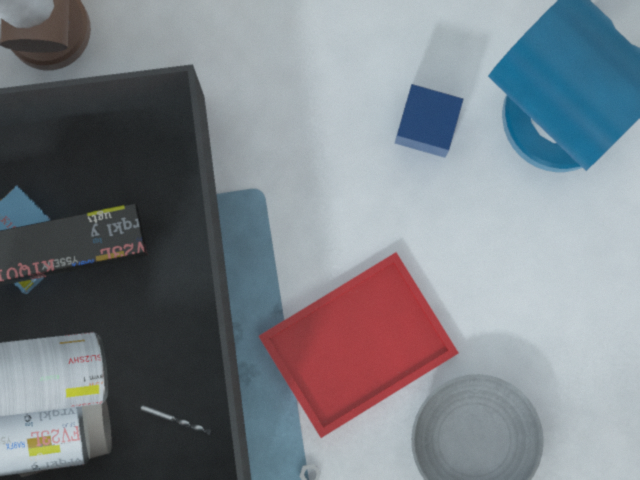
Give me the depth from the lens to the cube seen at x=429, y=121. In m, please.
approx. 1.72 m

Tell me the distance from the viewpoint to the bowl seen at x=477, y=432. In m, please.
approx. 1.74 m

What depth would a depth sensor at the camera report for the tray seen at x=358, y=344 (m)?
approx. 1.75 m

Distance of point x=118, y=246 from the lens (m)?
approx. 1.69 m

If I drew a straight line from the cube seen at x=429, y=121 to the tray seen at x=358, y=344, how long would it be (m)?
approx. 0.23 m

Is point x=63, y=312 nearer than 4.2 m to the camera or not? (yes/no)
yes

